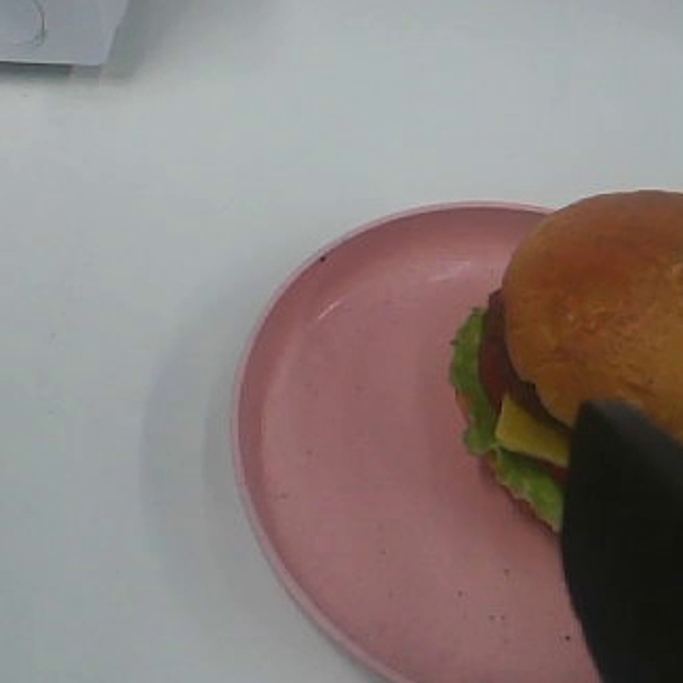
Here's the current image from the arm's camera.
If we only count the gripper's forward direction, how far is the burger from the fingertips? Round it. Don't use digits. seventeen centimetres
How far laterally do the gripper fingers have to travel to be aligned with the burger? Round it. Don't use digits. right by twelve centimetres
Along the line the hand is pointing, how far ahead of the fingertips does the pink plate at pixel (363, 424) lie? Round it. Don't use digits. twenty-three centimetres
How should I move, left or right, to get my gripper in line with the pink plate? right
